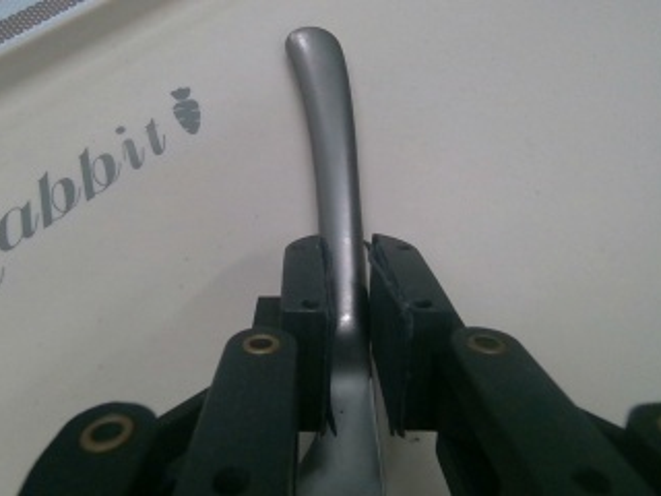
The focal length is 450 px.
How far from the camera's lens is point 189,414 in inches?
2.51

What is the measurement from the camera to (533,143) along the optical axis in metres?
0.141

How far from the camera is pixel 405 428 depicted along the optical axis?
0.075 meters

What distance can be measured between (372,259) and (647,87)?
0.420 ft

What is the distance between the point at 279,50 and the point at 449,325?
0.390 ft

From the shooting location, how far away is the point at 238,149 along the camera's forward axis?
5.22 inches

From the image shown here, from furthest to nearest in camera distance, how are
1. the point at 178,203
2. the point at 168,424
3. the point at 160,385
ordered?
the point at 178,203
the point at 160,385
the point at 168,424

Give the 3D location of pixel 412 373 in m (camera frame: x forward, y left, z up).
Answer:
(0.073, -0.013, -0.020)

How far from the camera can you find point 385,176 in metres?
0.132

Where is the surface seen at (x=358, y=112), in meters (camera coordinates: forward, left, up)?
(0.142, -0.009, 0.043)

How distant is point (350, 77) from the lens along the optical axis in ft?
0.488

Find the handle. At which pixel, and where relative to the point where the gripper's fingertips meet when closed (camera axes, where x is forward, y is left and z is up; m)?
(331, 145), offset (0.014, 0.003, 0.035)

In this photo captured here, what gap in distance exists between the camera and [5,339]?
0.337 ft

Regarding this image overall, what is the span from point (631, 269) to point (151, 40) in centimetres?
16.4

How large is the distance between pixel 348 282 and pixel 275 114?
0.069 m

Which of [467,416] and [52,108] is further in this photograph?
[52,108]

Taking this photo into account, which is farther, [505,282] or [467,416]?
[505,282]

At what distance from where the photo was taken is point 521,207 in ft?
0.425
